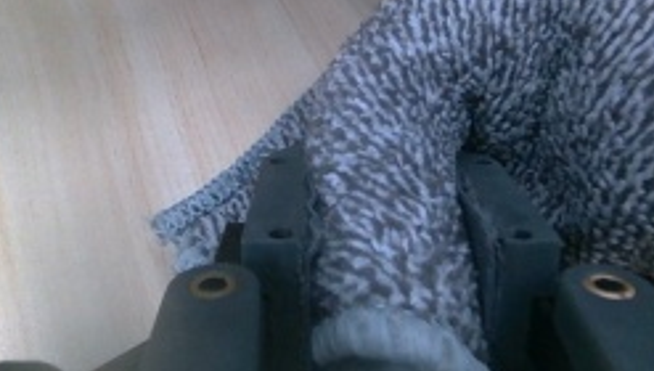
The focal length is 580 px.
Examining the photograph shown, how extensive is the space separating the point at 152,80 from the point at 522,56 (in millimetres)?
93

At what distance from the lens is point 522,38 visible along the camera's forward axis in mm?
94

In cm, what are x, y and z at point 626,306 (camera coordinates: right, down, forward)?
(3.4, 1.3, 6.5)

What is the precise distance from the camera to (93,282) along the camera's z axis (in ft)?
0.407

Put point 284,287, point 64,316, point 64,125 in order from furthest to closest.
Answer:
point 64,125 → point 64,316 → point 284,287

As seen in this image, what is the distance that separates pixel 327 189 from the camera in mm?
88

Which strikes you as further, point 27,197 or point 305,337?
point 27,197

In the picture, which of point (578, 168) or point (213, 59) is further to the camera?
point (213, 59)

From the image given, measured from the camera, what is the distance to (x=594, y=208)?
9.1cm

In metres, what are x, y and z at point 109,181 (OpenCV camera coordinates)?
(-0.051, -0.001, 0.134)

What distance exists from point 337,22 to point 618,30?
0.078 m

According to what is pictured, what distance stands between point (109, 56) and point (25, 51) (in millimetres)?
25

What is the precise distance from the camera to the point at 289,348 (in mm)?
77

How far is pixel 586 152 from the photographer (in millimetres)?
90

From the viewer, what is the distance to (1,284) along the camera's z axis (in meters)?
0.125

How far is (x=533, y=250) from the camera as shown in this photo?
7.4 cm

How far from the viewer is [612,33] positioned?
88 mm

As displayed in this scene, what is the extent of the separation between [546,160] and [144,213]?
0.281 ft

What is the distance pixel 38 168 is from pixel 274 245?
90 millimetres

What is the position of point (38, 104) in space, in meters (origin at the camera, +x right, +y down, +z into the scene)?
(-0.074, -0.021, 0.145)

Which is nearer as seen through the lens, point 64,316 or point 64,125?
point 64,316

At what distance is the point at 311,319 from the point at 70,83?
4.08 inches

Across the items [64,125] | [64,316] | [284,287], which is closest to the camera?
[284,287]
